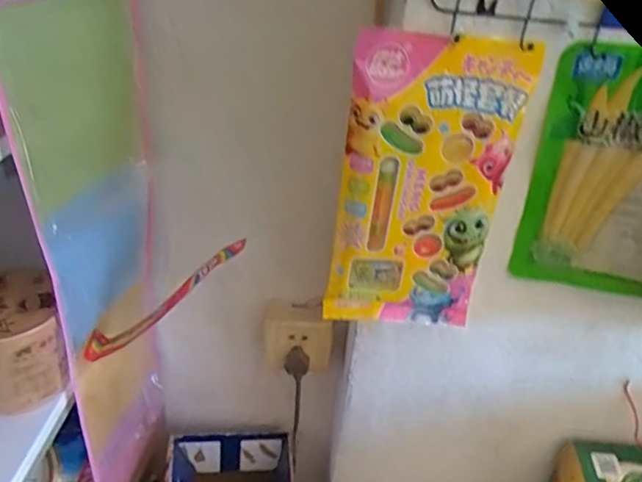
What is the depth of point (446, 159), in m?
0.515
